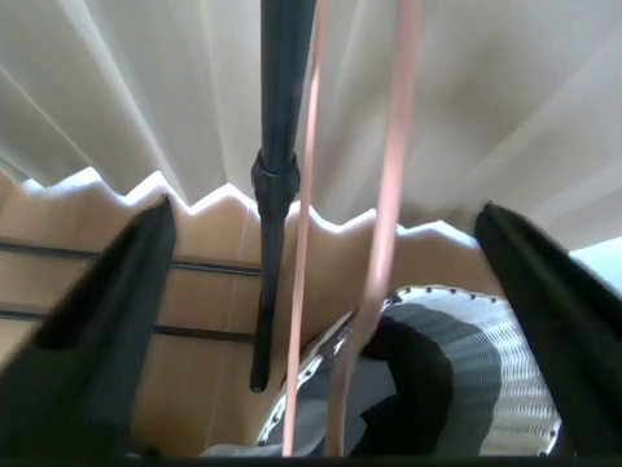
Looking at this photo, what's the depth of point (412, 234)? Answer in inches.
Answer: 44.3 inches
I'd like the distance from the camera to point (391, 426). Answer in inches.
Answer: 36.3 inches
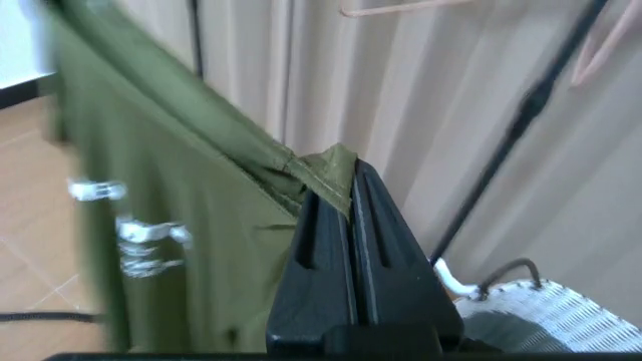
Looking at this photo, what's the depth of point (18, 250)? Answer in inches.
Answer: 39.9 inches
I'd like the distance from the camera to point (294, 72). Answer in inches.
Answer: 36.6 inches
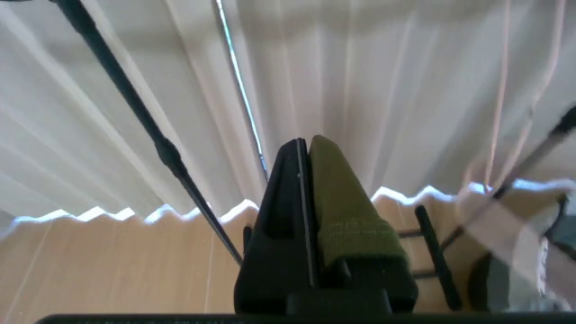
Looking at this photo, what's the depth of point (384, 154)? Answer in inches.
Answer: 37.7 inches
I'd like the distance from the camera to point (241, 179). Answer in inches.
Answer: 44.6 inches
